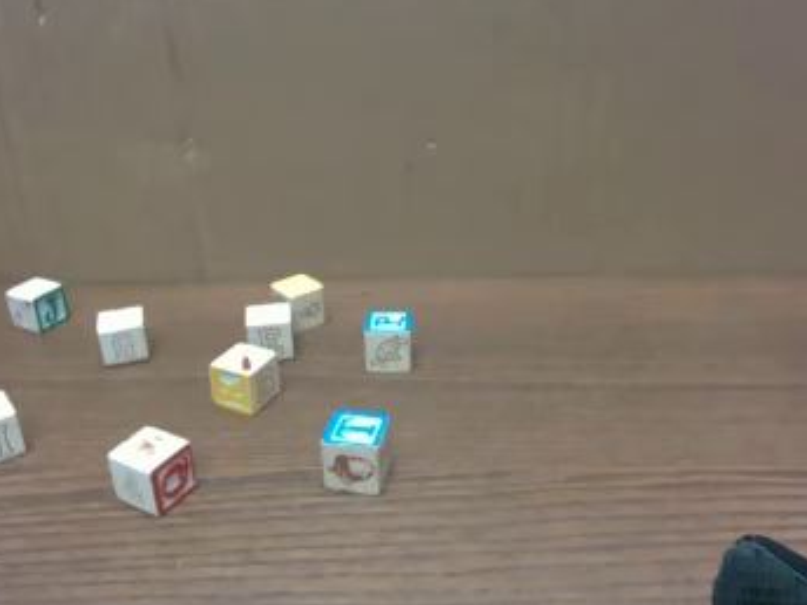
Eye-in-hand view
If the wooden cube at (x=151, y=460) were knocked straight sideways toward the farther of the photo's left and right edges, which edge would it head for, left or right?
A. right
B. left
A
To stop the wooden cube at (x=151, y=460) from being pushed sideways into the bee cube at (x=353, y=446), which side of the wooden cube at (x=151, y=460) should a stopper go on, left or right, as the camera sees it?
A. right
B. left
A
